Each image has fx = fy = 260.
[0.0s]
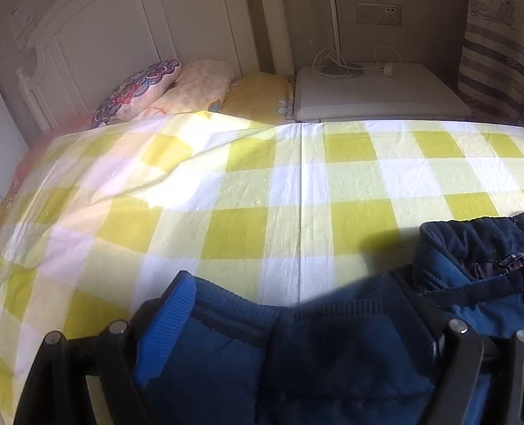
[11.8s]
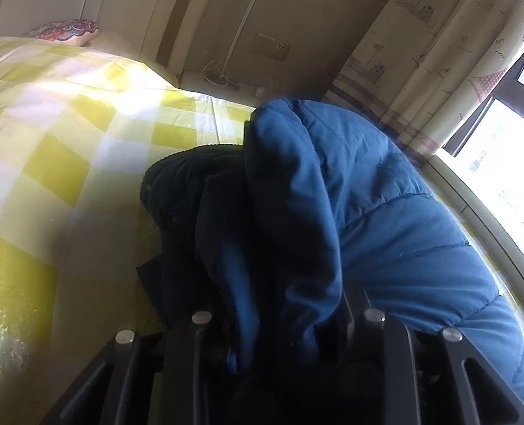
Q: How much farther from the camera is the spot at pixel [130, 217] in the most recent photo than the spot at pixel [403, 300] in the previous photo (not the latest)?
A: 10.8 cm
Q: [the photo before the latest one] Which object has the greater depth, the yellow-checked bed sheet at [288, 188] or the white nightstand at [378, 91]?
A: The white nightstand
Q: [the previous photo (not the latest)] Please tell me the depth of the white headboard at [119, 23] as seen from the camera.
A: 72.9 cm
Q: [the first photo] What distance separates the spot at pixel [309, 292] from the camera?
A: 18.5 cm
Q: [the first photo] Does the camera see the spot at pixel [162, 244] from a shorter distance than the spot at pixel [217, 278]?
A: No
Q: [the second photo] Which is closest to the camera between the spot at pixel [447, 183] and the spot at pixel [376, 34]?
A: The spot at pixel [447, 183]
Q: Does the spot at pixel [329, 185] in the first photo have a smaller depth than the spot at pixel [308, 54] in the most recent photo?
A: Yes
